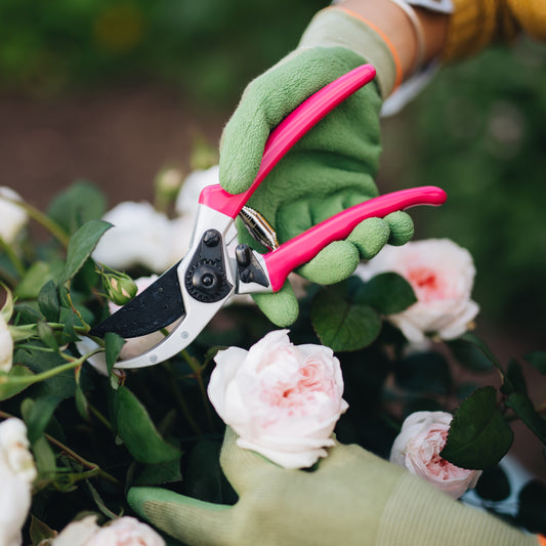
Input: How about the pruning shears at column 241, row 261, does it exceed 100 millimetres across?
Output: no
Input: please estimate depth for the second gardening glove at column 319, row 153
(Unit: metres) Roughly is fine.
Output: 0.54 metres
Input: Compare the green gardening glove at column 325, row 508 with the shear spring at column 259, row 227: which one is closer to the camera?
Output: the green gardening glove
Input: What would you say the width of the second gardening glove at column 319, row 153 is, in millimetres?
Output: 90 millimetres
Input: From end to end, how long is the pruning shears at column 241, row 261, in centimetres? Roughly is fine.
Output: 21 centimetres
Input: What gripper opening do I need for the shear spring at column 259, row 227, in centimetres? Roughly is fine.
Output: 1 centimetre
